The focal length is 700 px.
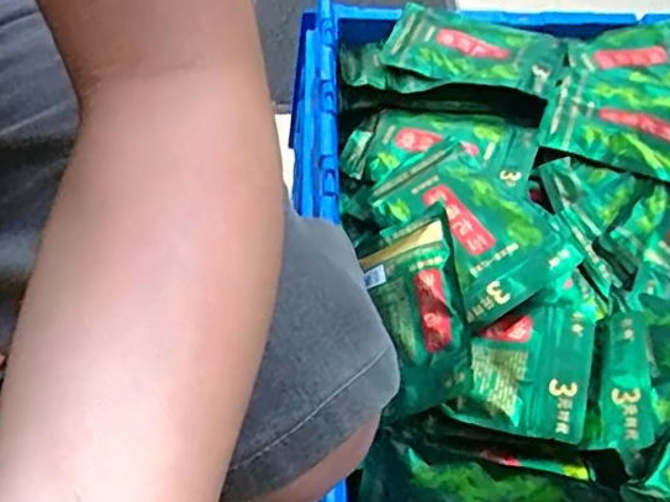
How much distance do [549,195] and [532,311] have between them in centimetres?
13.2

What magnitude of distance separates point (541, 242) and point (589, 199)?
100 millimetres

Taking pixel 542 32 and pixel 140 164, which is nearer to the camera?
pixel 140 164

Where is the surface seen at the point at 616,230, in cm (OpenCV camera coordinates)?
(21.8, -1.6, 54.0)

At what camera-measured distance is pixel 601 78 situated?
1.994 feet

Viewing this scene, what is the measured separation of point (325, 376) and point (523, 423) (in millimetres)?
223

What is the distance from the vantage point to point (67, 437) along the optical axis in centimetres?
17.6

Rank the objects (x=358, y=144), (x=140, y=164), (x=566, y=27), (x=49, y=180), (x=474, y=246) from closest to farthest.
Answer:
(x=140, y=164), (x=49, y=180), (x=474, y=246), (x=358, y=144), (x=566, y=27)

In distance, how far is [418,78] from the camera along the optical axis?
60.5cm

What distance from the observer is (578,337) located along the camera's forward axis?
1.508 ft

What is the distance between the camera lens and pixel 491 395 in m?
0.452

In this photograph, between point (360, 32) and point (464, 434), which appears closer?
point (464, 434)

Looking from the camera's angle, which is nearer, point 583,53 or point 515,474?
point 515,474

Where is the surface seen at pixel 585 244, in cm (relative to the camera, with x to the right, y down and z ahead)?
(19.6, -0.5, 54.7)

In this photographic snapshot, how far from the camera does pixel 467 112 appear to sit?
0.606 m

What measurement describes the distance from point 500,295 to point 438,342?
6.0 centimetres

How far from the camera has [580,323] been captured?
0.464 meters

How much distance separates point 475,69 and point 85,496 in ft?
1.712

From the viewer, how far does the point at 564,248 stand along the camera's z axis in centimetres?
48.7

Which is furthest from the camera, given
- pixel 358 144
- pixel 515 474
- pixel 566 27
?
pixel 566 27

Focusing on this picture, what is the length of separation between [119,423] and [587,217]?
459mm

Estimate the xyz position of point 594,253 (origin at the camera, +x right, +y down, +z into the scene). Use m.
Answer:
(0.201, 0.002, 0.543)

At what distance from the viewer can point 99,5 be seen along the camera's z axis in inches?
8.84
